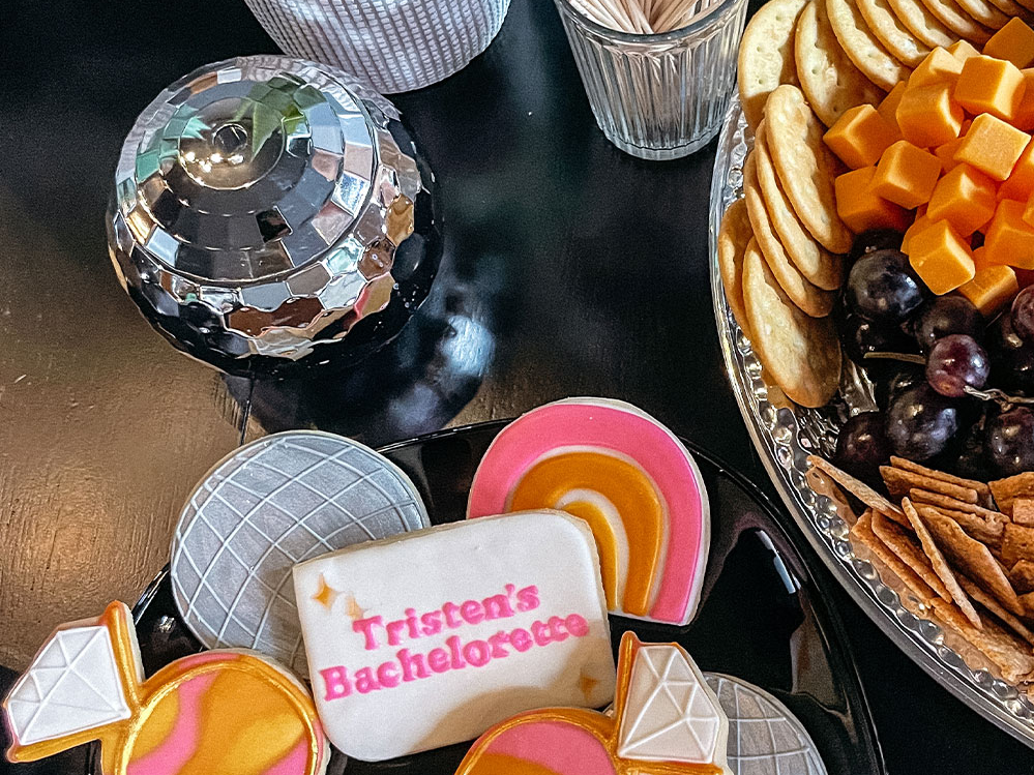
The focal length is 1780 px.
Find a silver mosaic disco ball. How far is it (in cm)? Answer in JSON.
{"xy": [273, 217], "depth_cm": 56.4}
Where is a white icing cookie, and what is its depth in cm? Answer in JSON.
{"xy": [452, 630], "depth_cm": 56.2}
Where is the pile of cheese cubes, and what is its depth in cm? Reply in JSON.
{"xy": [985, 162], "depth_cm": 57.3}
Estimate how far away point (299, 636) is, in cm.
57.6
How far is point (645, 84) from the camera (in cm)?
63.9
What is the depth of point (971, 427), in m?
0.57
